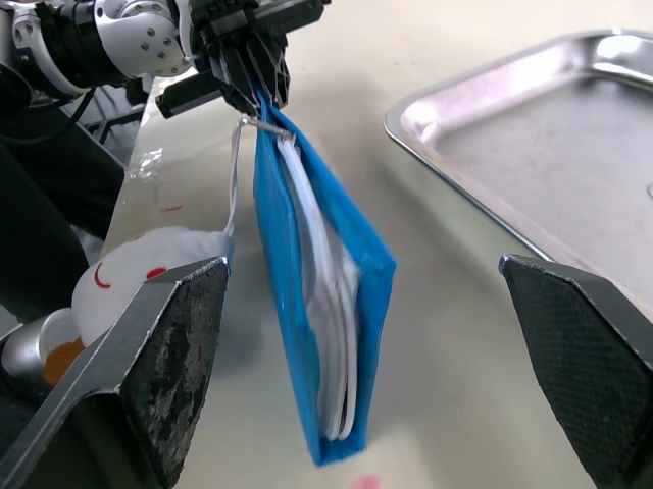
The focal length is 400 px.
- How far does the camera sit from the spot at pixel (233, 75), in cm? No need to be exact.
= 21
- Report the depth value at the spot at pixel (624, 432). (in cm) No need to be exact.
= 6
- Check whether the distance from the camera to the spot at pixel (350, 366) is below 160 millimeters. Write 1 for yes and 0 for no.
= 1
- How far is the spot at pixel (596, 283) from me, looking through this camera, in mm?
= 74
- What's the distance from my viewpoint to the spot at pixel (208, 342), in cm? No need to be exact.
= 9
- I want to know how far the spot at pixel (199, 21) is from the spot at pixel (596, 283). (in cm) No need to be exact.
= 22
